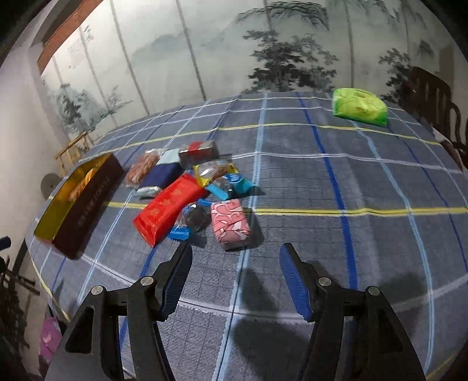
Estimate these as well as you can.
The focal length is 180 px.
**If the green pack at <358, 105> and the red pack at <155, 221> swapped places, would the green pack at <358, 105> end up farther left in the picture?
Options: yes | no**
yes

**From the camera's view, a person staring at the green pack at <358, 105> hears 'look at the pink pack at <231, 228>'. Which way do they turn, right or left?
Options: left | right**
left

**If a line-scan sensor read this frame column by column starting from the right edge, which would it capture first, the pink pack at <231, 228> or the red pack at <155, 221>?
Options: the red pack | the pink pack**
the pink pack

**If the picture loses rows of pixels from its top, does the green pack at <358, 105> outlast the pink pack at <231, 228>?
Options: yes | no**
no

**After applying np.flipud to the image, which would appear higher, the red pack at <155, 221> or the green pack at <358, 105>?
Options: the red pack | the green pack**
the red pack

